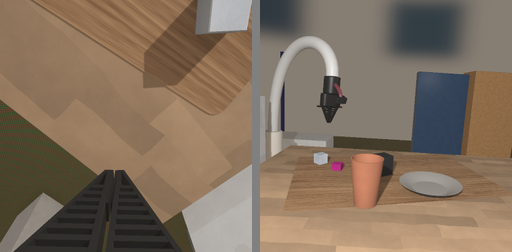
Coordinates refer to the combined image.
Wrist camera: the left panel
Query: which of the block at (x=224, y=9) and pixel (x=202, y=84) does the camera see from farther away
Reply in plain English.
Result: Depth comparison of the block at (x=224, y=9) and pixel (x=202, y=84): the farther is pixel (x=202, y=84).
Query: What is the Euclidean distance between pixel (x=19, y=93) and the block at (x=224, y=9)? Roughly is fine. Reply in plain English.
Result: The distance from pixel (x=19, y=93) to the block at (x=224, y=9) is 223 mm.
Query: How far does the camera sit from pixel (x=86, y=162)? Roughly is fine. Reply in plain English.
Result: The estimated depth of pixel (x=86, y=162) from the camera is 256 mm.
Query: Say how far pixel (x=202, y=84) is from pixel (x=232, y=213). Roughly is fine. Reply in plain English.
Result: As the crow flies, pixel (x=202, y=84) to pixel (x=232, y=213) is 283 mm.
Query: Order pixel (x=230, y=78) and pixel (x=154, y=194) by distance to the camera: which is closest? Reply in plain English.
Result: Of pixel (x=230, y=78) and pixel (x=154, y=194), nearest the camera position is pixel (x=230, y=78).
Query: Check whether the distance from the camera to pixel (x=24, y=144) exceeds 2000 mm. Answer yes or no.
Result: no
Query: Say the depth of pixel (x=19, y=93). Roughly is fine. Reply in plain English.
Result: Pixel (x=19, y=93) lies at roughly 218 mm from the camera.
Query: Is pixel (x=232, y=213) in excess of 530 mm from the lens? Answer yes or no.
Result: no
